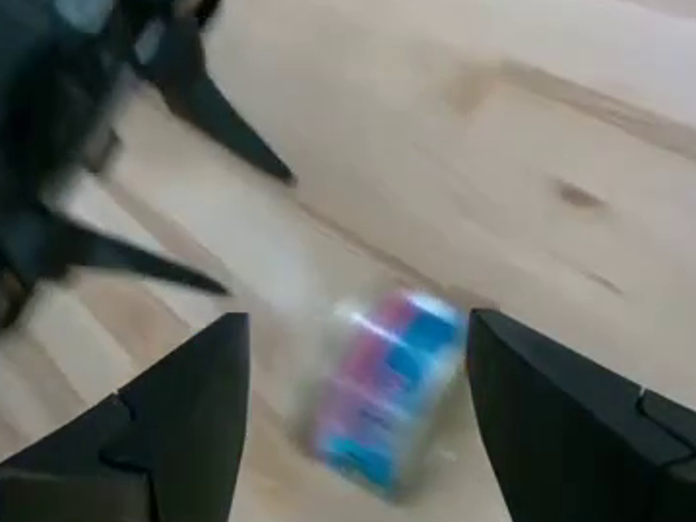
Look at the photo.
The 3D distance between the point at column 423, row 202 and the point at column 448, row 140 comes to 3.4 cm.
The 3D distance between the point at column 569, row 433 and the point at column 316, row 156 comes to 30.1 cm.
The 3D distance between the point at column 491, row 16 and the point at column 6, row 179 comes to 24.6 cm.
